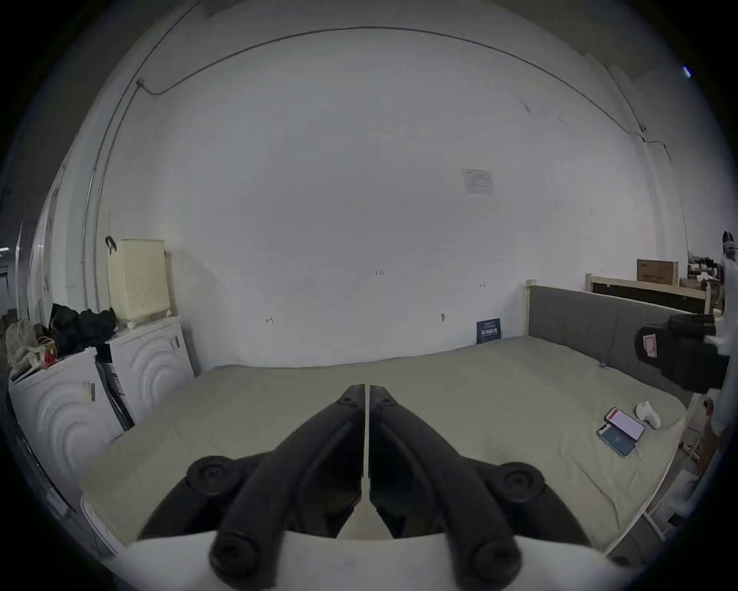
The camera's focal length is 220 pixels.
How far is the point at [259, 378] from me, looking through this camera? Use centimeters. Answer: 97.8 centimeters.
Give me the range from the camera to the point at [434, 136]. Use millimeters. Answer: 1059 millimeters.
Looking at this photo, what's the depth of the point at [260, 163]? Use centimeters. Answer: 102.3 centimeters.
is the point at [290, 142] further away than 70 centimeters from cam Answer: Yes.
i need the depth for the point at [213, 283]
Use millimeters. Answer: 1096 millimeters.
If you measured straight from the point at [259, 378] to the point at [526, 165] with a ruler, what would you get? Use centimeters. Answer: 216.0 centimeters.
